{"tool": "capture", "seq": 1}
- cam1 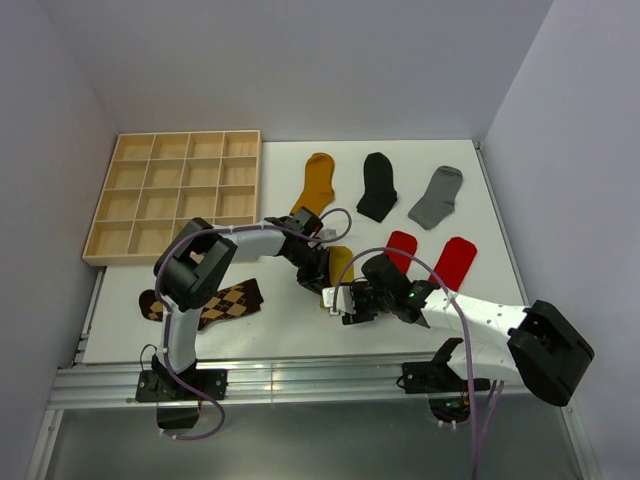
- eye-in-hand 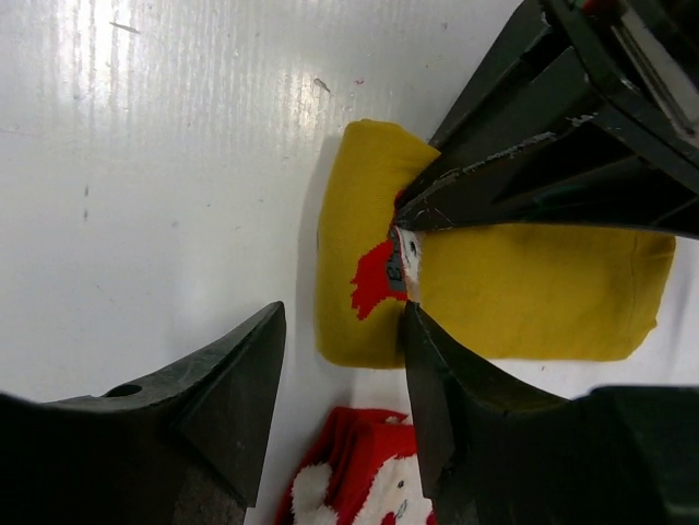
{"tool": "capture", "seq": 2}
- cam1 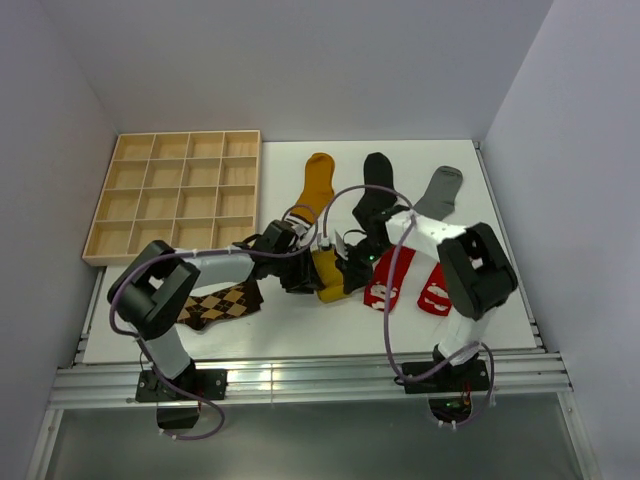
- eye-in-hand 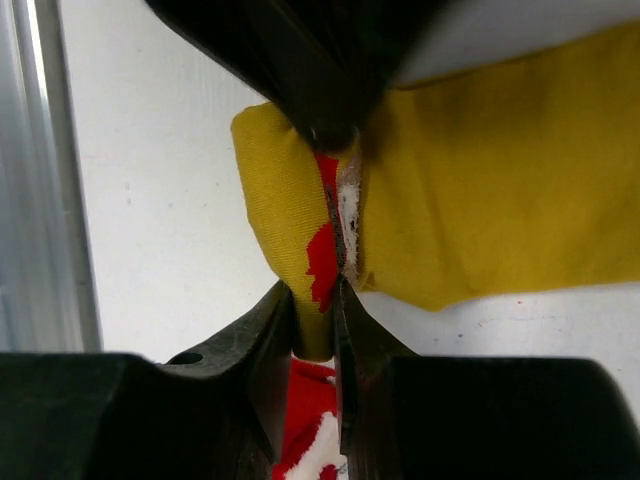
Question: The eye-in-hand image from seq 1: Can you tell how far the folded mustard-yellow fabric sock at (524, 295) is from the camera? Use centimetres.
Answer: Approximately 19.8 cm

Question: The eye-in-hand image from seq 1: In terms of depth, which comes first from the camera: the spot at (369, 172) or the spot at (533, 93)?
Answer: The spot at (533, 93)

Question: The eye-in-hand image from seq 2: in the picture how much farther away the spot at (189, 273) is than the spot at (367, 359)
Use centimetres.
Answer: Approximately 13.0 cm

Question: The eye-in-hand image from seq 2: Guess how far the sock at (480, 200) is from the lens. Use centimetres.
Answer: Approximately 14.4 cm

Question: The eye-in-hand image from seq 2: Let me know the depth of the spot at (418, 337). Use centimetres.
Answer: Approximately 16.9 cm

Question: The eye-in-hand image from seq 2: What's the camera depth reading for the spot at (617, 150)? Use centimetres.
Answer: Approximately 12.4 cm

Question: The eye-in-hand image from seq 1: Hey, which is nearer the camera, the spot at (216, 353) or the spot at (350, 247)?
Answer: The spot at (216, 353)

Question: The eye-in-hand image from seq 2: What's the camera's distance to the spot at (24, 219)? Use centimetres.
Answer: Approximately 23.5 cm

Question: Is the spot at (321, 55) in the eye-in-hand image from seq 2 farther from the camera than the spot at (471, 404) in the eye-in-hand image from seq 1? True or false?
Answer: True

